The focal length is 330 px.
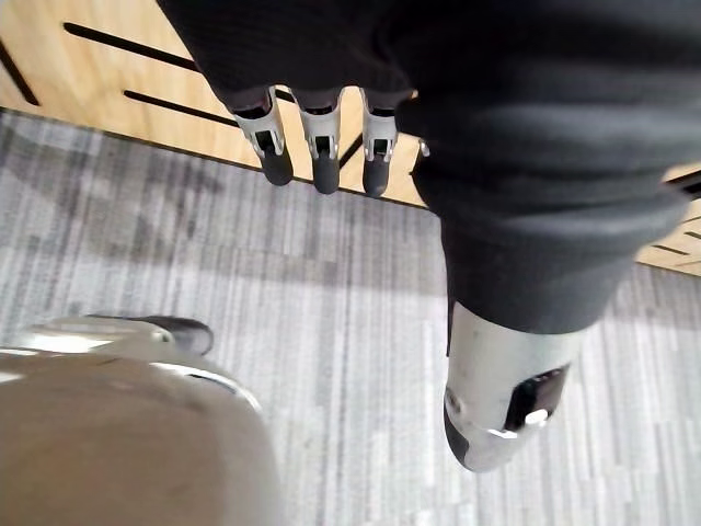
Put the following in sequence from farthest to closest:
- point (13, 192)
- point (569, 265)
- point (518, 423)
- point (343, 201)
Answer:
point (343, 201) → point (13, 192) → point (518, 423) → point (569, 265)

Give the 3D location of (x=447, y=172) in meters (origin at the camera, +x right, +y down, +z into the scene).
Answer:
(0.018, -0.020, 0.067)

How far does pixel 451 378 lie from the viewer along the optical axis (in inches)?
3.81

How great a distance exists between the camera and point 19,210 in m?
0.47

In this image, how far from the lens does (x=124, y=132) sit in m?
0.47

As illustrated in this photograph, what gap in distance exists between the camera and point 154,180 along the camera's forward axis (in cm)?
54.8

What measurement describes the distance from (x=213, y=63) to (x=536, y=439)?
3.088 feet

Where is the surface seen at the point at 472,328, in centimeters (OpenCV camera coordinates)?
(2.8, 1.4, 8.2)

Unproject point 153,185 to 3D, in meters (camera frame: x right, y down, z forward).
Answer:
(-0.339, -0.144, 0.546)

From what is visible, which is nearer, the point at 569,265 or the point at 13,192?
the point at 569,265

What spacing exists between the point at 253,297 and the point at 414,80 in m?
0.56

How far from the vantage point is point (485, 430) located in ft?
0.30

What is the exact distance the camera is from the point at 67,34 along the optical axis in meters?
0.31

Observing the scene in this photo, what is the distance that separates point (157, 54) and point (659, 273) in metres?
1.45

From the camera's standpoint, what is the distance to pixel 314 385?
1.941ft

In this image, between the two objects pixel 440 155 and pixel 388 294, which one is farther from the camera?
pixel 388 294

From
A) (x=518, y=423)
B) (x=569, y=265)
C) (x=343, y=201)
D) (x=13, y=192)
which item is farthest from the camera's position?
(x=343, y=201)

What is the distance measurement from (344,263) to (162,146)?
374 mm

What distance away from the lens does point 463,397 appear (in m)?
0.09

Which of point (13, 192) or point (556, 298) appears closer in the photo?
point (556, 298)

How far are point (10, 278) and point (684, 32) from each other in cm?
66.1

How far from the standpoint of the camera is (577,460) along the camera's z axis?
0.81 meters

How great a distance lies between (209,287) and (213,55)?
0.52 metres
